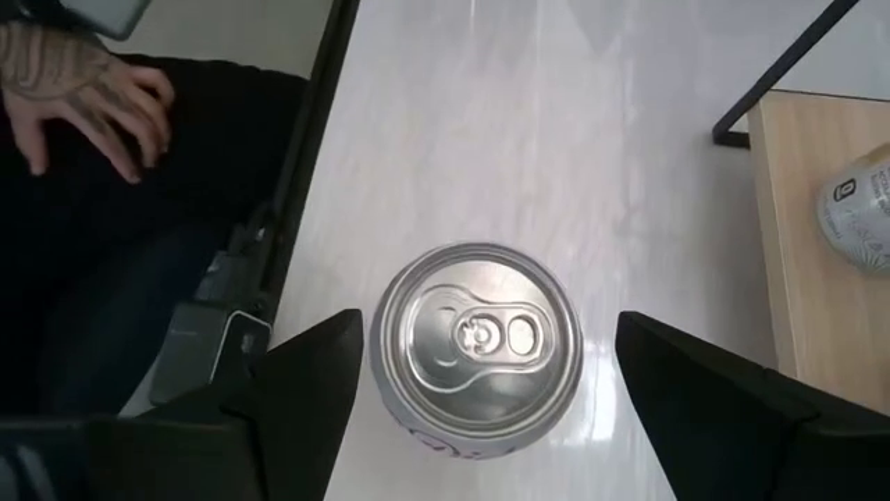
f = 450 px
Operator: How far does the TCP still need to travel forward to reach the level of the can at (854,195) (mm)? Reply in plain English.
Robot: Measured along the approach axis, the fingertips are short of the can at (854,195) by 100 mm.
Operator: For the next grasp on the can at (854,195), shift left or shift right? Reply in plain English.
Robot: The side of the gripper that the can at (854,195) is on is the right.
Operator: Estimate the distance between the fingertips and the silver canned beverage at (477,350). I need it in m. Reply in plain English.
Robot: The Euclidean distance from the gripper fingertips to the silver canned beverage at (477,350) is 0.009 m.
